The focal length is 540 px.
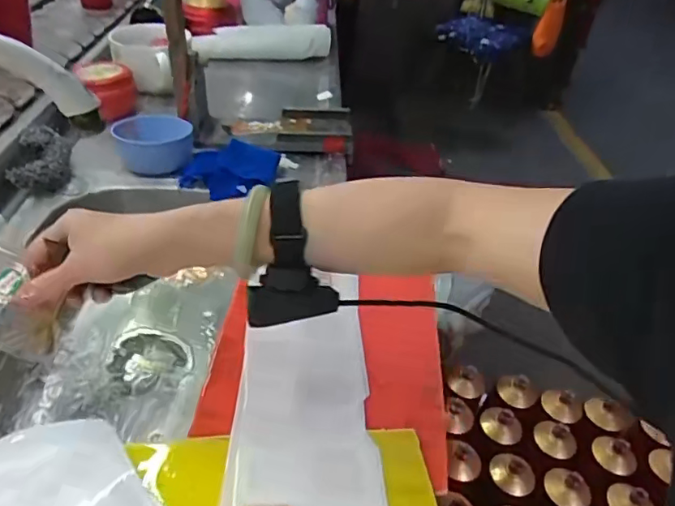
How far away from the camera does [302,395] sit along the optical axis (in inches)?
17.99

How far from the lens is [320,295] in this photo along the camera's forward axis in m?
0.416

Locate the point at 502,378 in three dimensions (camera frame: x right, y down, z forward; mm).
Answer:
(329, 253, 1082)

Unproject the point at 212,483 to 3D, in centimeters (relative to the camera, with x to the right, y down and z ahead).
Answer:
(-9.4, 17.3, 39.3)

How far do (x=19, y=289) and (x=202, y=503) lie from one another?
21.9 cm

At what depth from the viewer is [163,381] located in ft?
1.826

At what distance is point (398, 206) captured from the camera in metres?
0.397

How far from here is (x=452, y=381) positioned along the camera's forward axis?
107.6 cm

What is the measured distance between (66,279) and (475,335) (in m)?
0.763

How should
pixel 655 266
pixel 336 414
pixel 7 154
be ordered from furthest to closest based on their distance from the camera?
pixel 7 154
pixel 336 414
pixel 655 266

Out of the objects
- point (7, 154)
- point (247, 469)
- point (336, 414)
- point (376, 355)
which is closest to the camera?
point (247, 469)

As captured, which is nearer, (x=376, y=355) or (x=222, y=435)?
(x=222, y=435)

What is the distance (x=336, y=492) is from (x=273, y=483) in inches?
1.89

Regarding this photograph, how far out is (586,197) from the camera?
309 millimetres

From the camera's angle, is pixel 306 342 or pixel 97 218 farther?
pixel 306 342

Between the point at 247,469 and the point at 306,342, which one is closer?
the point at 247,469

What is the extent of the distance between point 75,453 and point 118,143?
0.470 metres

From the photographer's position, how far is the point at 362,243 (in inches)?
15.87

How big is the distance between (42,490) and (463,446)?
721 mm

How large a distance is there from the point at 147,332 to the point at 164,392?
0.116 m

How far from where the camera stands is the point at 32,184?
2.236ft

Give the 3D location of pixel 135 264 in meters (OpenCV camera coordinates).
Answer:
(-0.157, 0.010, 0.415)

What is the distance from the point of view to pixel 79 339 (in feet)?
1.947
